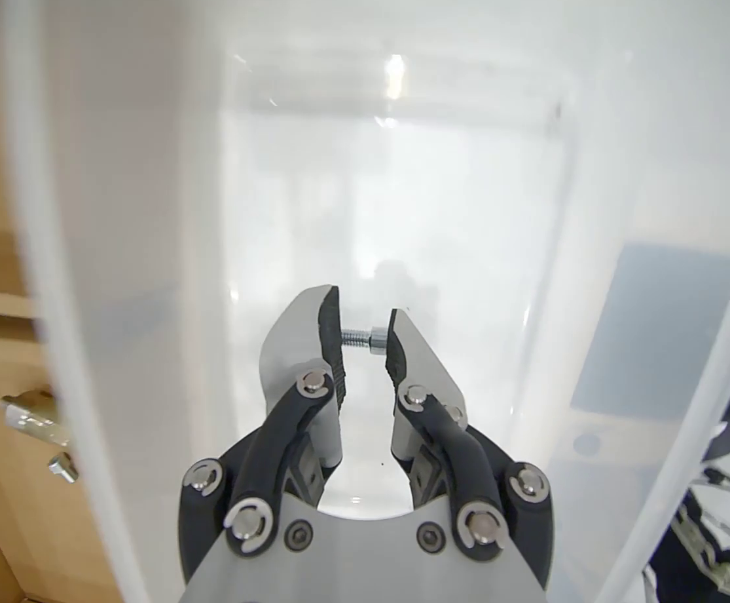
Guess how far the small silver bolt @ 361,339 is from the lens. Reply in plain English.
From where the picture was taken, the small silver bolt @ 361,339 is about 13.3 cm away.
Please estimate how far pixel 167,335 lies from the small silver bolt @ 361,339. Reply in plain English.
Measured point to point, pixel 167,335 and the small silver bolt @ 361,339 are 10.5 cm apart.
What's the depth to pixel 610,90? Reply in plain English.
From where the picture was taken, pixel 610,90 is about 14.8 cm away.
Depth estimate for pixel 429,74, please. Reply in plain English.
Along the camera's viewing axis, pixel 429,74 is 14.8 cm out.
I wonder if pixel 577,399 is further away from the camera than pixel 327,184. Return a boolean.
true
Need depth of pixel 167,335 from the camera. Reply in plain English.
From the viewpoint of this photo, pixel 167,335 is 15.9 cm away.
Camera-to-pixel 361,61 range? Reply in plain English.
From the viewpoint of this photo, pixel 361,61 is 14.7 cm away.
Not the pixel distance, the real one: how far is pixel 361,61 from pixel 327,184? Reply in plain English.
The Euclidean distance from pixel 361,61 to pixel 327,184 measures 5.7 cm.
